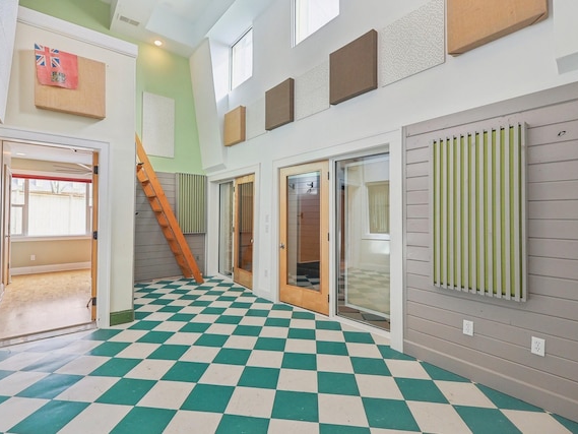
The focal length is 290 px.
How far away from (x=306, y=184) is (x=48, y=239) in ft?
21.9

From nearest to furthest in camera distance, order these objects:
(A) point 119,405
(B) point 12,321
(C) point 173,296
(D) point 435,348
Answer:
(A) point 119,405, (D) point 435,348, (B) point 12,321, (C) point 173,296

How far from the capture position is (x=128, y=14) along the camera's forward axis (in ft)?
17.2

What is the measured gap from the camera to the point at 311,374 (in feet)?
8.16

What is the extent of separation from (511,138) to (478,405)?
1.95 meters

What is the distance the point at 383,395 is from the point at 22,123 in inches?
168

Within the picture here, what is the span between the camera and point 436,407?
2.08m

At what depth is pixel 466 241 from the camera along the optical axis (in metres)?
2.46

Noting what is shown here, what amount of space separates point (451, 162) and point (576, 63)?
3.04 feet

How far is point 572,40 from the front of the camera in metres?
1.88

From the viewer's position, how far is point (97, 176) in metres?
3.45

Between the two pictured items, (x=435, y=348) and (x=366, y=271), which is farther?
(x=366, y=271)

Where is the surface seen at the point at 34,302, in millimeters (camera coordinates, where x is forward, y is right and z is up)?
(4364, -3938, -1316)

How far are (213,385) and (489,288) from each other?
7.57 ft

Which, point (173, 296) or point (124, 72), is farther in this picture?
point (173, 296)

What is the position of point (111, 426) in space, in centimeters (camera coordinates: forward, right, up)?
(180, -112, -132)

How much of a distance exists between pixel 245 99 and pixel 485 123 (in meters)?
4.00

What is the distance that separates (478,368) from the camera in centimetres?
242

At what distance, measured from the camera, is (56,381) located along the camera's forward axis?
2.30m

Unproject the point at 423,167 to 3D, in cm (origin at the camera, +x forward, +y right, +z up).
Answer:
(280, 127, 47)

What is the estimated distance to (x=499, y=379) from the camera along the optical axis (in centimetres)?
231

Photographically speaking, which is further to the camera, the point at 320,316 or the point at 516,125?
the point at 320,316

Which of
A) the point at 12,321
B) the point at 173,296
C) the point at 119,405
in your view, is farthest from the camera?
the point at 173,296
